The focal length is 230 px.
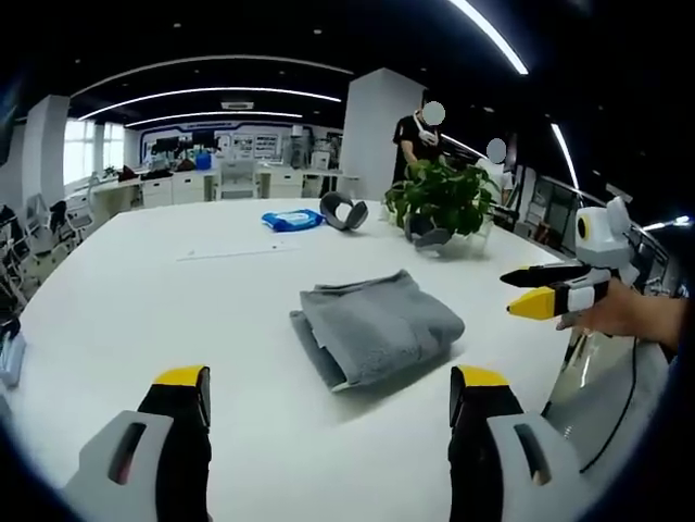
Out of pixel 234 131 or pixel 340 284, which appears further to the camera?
pixel 234 131

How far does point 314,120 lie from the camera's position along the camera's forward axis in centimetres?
506.4

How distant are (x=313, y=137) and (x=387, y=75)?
2745 millimetres

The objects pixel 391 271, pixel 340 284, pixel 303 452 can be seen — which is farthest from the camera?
pixel 391 271

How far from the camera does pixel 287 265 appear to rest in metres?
0.465

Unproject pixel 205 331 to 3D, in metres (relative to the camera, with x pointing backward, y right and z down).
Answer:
(-0.263, -0.181, 0.089)

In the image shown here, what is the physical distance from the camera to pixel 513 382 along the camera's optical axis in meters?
0.229

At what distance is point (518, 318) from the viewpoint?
379 mm

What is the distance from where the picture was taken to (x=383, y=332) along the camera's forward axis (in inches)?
9.67

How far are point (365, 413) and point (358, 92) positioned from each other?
4.652 metres

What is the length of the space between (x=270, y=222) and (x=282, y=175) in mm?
2239

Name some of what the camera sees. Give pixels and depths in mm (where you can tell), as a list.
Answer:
- green plant [440,197]: 644 mm
- big white table [130,294]
- dark headset [344,210]
- blue packet [291,221]: 663 mm
- gray towel [380,326]: 255 mm

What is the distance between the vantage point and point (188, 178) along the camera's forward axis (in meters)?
2.069

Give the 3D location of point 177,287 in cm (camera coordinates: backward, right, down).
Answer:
(-33.1, -28.7, 4.0)

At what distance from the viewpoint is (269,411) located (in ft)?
0.606

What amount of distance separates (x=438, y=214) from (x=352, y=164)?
336.7 cm

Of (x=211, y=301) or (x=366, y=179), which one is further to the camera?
(x=366, y=179)

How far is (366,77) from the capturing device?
3138 millimetres
